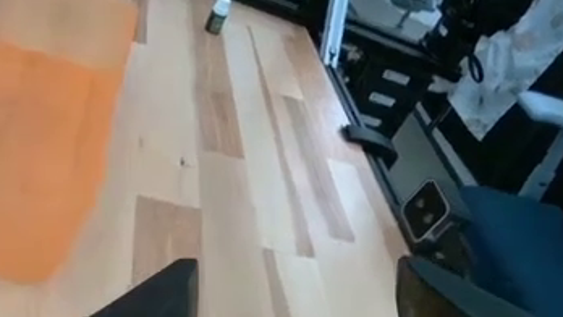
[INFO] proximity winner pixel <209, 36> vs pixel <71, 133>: pixel <71, 133>
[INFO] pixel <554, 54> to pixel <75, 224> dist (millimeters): 2583
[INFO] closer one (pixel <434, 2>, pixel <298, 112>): pixel <298, 112>
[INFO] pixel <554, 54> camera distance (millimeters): 2413
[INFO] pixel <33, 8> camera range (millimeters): 417
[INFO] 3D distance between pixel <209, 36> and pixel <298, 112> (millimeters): 148
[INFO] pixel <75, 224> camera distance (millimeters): 237
